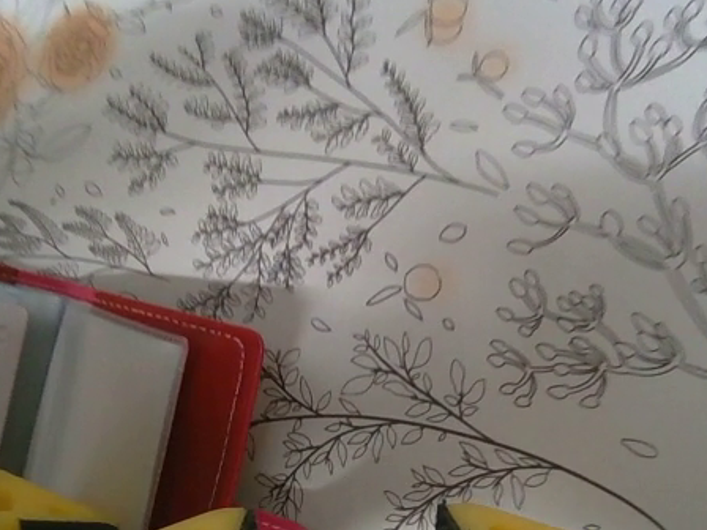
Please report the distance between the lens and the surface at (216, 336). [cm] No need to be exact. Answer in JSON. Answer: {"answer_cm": 14}
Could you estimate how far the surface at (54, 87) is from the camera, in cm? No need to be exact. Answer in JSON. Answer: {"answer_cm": 20}
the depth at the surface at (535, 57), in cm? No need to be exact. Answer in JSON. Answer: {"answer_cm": 15}
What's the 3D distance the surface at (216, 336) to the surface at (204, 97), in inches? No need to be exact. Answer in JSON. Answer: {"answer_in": 3}
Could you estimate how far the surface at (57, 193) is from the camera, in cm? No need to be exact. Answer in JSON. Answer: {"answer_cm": 19}
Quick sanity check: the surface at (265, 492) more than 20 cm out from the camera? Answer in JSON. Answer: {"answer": false}
